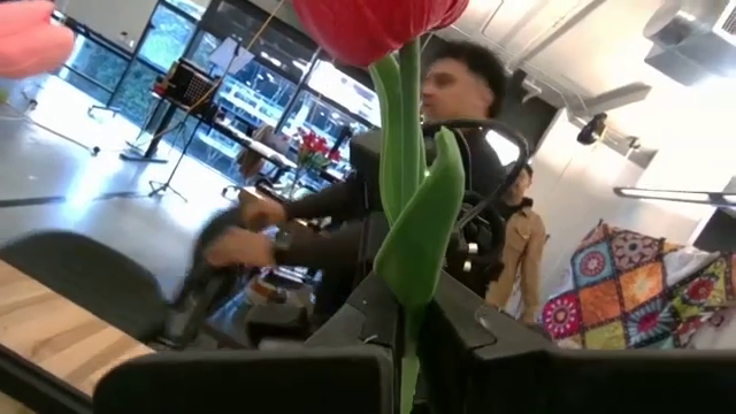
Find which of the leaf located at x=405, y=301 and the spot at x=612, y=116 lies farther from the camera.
the spot at x=612, y=116
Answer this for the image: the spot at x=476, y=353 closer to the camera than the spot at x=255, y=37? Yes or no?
yes
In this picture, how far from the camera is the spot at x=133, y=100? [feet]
14.3ft
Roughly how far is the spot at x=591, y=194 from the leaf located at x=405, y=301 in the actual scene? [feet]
15.0ft
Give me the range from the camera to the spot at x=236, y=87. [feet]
14.0ft
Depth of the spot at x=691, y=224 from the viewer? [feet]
10.8ft
